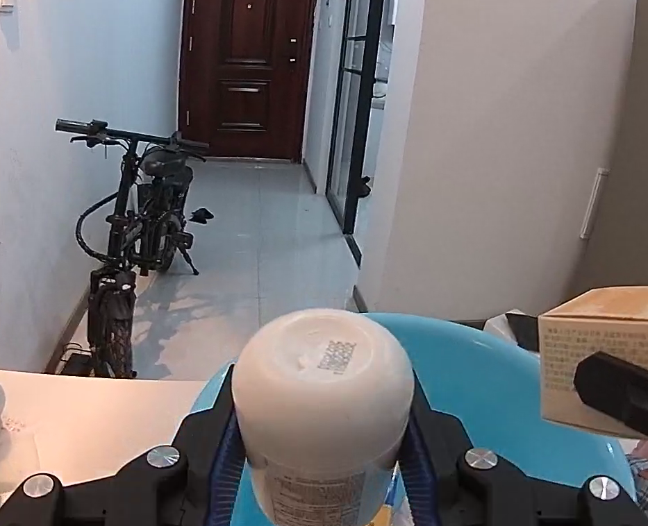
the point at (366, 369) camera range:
8 cm
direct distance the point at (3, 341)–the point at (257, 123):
315 cm
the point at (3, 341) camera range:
97 cm
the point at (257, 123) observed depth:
372 cm
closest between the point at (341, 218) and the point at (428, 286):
The point at (428, 286)
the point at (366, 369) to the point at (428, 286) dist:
164 cm
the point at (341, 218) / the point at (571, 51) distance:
175 cm
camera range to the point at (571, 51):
127 cm
